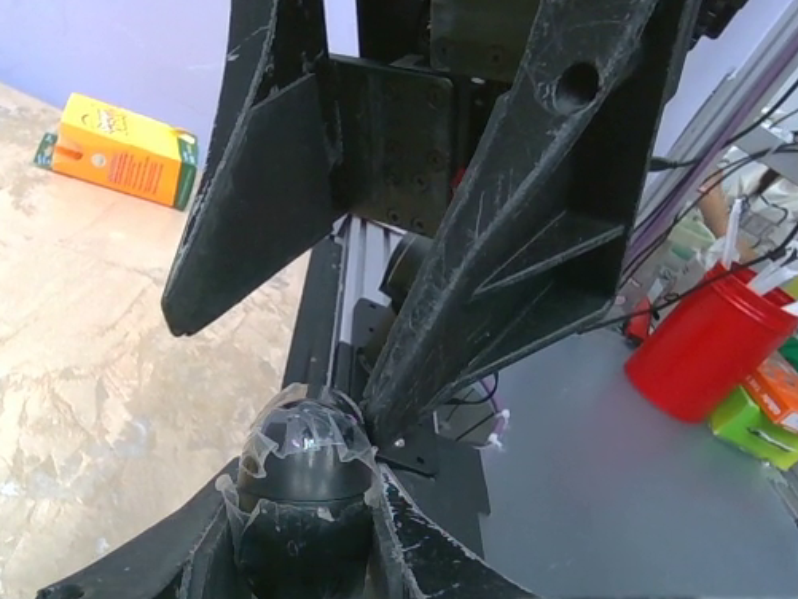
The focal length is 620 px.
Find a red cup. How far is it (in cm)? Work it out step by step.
Location: (722, 328)
Endpoints: (648, 401), (759, 295)
Size in pixels = √((759 − 648)² + (401 − 295)²) = 153 px
Real size ≈ 15.2 cm
Distance = focal length × real size / size in pixels = 620 × 15.2 / 153 = 61.6 cm
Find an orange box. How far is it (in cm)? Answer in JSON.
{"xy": [778, 389], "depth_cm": 66.5}
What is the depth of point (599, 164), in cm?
14.1
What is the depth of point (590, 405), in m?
0.625
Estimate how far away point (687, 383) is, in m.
0.669
